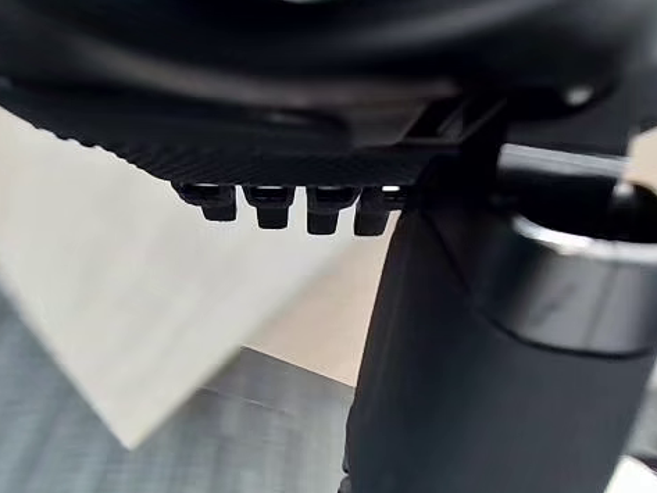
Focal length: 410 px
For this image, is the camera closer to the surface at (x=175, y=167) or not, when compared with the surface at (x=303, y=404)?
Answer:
Yes
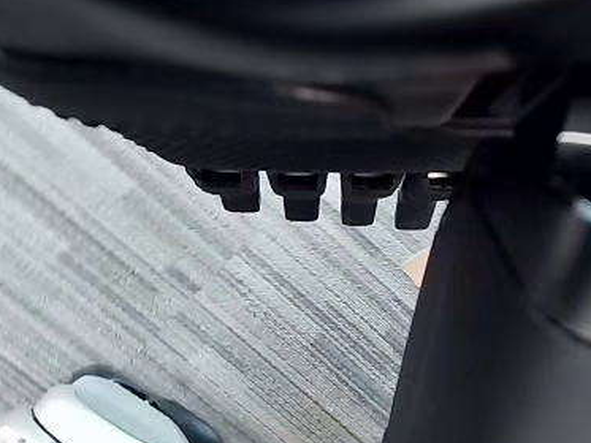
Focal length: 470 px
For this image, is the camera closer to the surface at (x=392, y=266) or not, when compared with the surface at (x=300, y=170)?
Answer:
No
